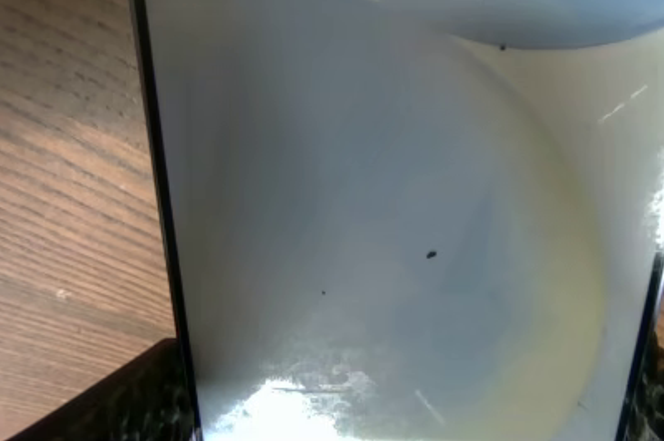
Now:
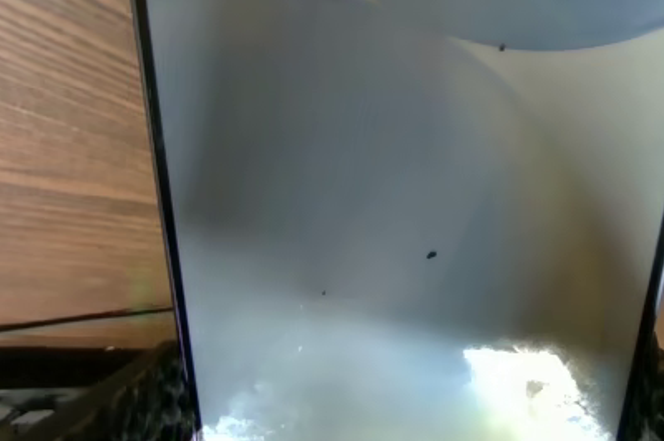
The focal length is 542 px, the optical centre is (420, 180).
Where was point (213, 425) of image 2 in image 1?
moved
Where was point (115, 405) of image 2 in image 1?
on the gripper
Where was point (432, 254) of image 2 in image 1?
moved
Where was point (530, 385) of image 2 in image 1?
out of view
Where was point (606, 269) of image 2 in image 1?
moved
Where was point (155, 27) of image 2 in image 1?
moved
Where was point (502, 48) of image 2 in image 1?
moved
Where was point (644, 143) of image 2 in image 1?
moved
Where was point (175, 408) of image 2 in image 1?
on the gripper
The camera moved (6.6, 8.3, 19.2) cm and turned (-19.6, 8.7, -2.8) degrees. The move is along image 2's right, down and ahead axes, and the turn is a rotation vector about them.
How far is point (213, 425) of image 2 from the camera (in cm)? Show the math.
In image 1: it moved, so can't triangulate
Estimated depth ≈ 9.2 cm
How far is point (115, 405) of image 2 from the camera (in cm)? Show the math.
In image 1: it moves with the camera, so can't triangulate
Estimated depth ≈ 6.9 cm
